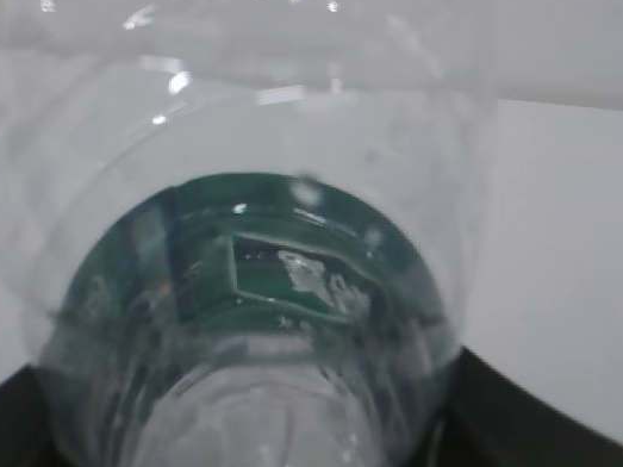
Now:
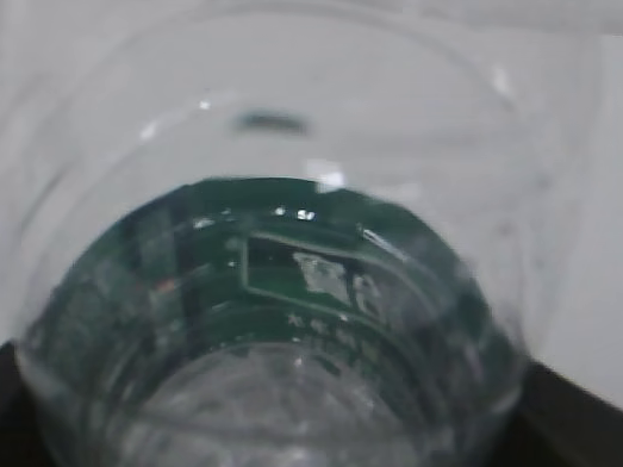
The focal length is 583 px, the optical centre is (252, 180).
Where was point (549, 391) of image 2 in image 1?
on the gripper
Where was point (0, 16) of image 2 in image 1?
out of view
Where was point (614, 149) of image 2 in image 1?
[489, 202]
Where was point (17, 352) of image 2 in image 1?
on the gripper
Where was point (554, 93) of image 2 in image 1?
[447, 153]
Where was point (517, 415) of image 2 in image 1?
on the gripper
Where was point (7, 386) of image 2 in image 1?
on the gripper
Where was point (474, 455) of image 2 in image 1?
on the gripper
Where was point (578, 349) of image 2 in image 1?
hidden
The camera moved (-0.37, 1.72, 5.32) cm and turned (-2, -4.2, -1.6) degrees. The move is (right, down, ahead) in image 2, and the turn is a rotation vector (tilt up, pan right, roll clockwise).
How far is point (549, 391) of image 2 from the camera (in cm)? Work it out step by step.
Match in image 1: it moves with the camera, so can't triangulate
Depth ≈ 7.8 cm
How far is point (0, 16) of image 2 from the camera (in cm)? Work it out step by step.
Match in image 1: out of view, so can't triangulate
Depth ≈ 36.8 cm
